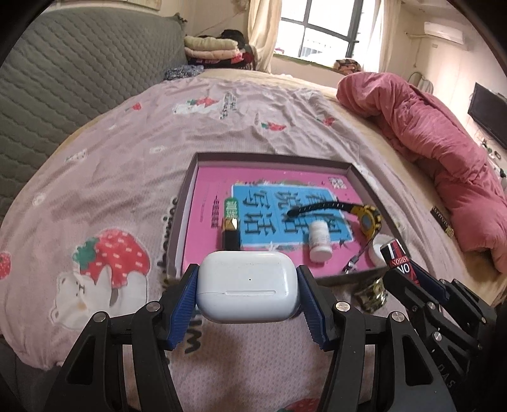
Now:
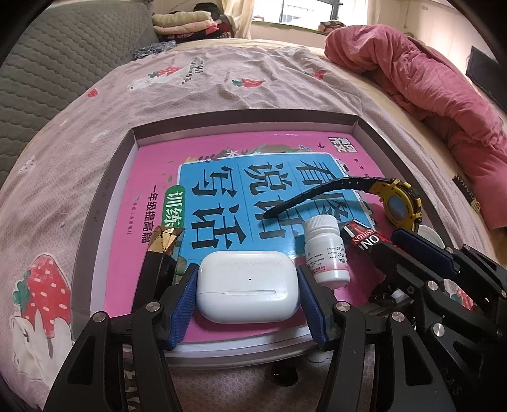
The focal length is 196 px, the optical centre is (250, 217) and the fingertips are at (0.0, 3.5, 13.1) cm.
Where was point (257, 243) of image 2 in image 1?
[282, 235]
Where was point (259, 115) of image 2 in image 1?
[283, 159]
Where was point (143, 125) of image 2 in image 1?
[203, 152]
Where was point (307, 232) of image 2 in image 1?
[310, 230]
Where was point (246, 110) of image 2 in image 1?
[274, 155]
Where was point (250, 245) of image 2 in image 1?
[278, 236]
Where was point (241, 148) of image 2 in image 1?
[271, 180]
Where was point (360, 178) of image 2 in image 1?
[344, 203]
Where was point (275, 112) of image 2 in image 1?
[294, 158]
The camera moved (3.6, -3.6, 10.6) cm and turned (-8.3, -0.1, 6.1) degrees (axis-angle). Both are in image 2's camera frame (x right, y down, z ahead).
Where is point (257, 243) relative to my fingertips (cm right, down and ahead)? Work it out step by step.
Match in image 1: (282, 235)
Lens distortion: small
Corrected for the turn = (282, 235) rotated by (8.3, 0.1, -6.1) degrees = (283, 203)
Disparity in y = 203 - 243 = -40 px
Pixels from centre = 203 - 217 = -14 px
Depth = (focal length * move down - pixels from centre * move ahead) / disparity = (196 * (-3.6) - (-14) * 10.6) / (-40) = (-705.6 - (-148.4)) / (-40) = -557.2 / (-40) = 13.9 cm
Right of the camera = (x - centre x) * depth / focal length = (257 - 250) * 13.9 / 196 = 0.5 cm
Down from the camera = (y - centre y) * depth / focal length = (243 - 217) * 13.9 / 196 = 1.8 cm
Offset = (right, down, depth) - fingertips = (0.5, 1.8, 13.9) - (0.0, 3.5, 13.1) = (0.5, -1.7, 0.8) cm
Between the fingers? maybe
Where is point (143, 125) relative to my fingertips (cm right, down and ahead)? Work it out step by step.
Match in image 1: (203, 152)
Lens distortion: too large to triangulate
Estimated depth: about 18.7 cm
Right of the camera: about -12.5 cm
Down from the camera: about -10.7 cm
Offset = (right, down, depth) - fingertips = (-12.5, -10.7, 18.7) - (0.0, 3.5, 13.1) = (-12.5, -14.2, 5.6) cm
Between the fingers? no
